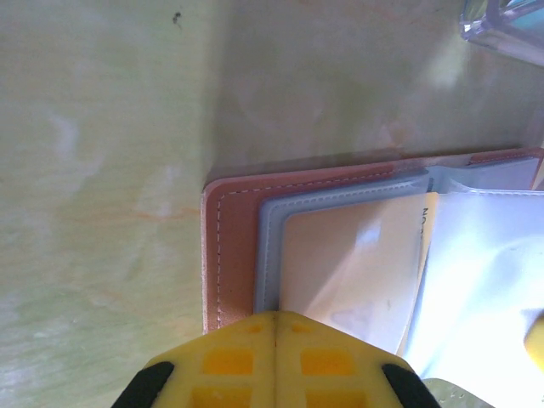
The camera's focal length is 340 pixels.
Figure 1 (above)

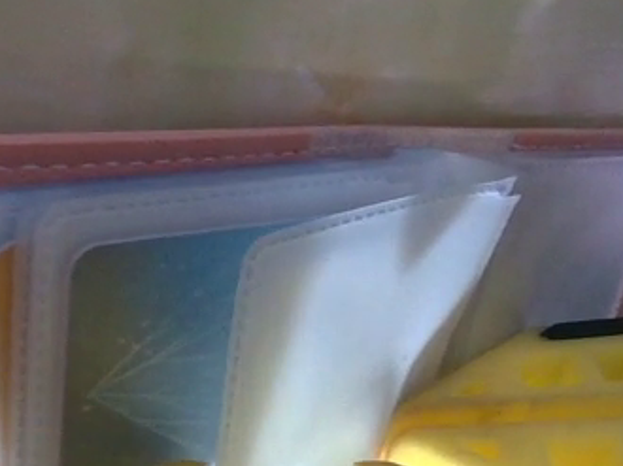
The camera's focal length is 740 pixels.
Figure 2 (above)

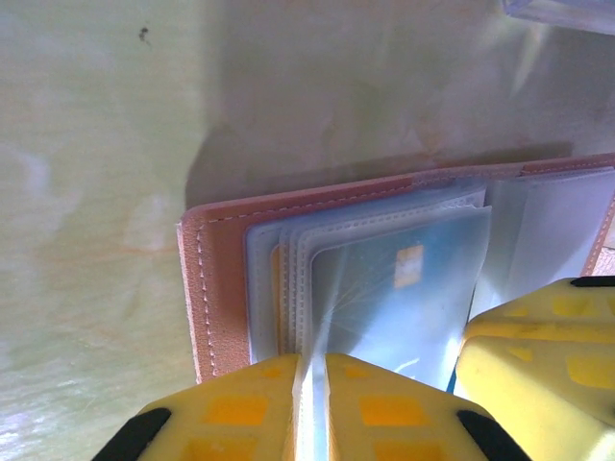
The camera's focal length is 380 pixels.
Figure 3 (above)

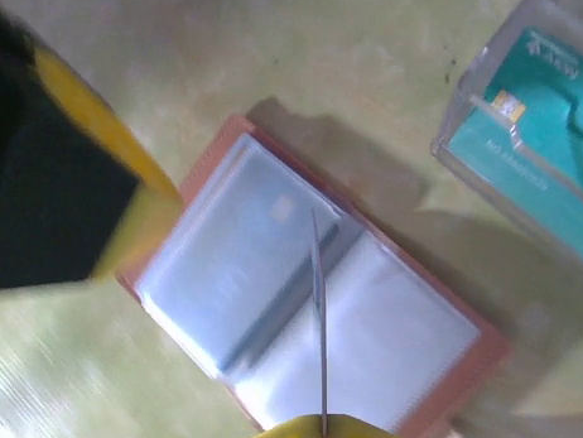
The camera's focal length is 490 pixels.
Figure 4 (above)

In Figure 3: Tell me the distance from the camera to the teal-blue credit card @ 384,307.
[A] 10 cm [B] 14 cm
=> [A]
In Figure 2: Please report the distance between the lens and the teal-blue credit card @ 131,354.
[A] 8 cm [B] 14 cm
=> [A]
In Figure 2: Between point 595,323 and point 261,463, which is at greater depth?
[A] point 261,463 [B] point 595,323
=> [B]
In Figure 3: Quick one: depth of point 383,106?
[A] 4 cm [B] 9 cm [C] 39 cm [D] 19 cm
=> [B]
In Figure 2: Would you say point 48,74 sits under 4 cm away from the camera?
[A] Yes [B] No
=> [B]
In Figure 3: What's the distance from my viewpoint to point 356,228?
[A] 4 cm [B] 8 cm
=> [B]
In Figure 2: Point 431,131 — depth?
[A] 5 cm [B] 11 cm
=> [B]
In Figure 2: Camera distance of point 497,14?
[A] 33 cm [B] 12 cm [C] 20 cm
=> [B]
